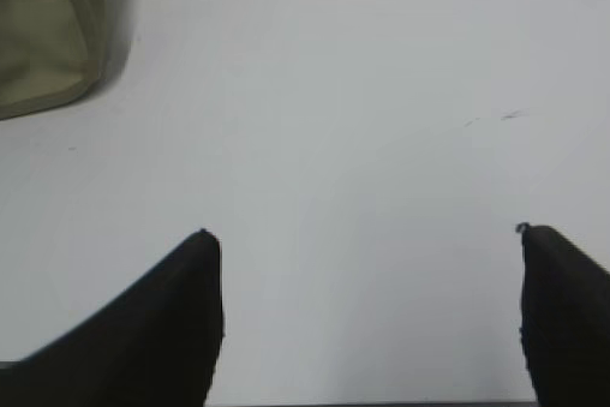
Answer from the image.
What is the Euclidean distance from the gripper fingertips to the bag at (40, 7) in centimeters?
Roughly 35.6 centimeters
